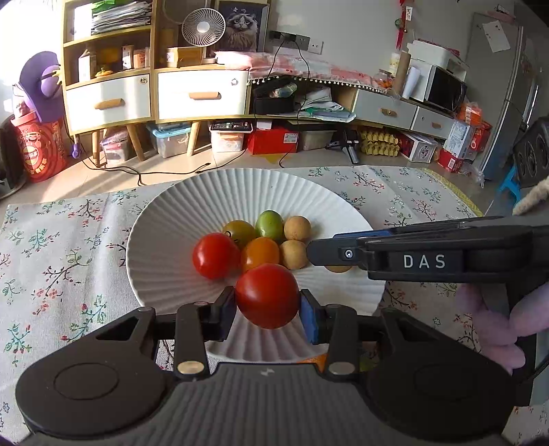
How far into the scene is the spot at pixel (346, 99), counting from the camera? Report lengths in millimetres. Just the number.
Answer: 1091
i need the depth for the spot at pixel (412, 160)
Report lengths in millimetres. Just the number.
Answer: 1386
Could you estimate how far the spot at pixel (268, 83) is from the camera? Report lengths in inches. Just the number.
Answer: 35.8
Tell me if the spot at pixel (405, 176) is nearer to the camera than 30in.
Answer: yes
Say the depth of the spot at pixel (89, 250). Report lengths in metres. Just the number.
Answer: 0.211
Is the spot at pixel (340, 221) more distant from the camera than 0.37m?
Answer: no
